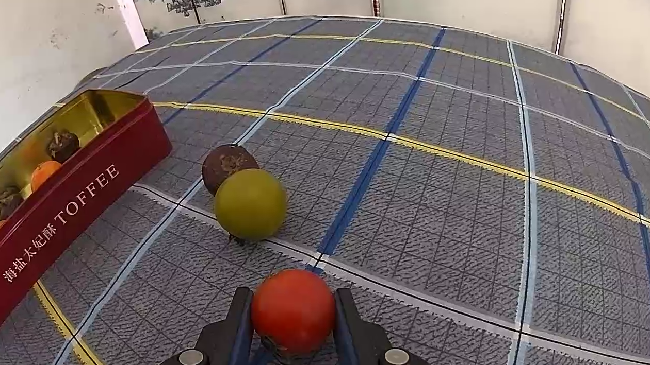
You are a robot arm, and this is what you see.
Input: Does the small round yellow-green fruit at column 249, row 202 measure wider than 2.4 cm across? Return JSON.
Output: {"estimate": true}
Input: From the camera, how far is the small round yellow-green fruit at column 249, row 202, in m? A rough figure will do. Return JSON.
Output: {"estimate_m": 0.15}
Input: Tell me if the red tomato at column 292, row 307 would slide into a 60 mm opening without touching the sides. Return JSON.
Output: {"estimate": true}
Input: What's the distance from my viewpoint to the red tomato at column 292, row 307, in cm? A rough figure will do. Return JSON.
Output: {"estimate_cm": 10}
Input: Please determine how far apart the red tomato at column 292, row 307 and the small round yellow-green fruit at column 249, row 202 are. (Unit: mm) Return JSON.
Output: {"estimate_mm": 63}
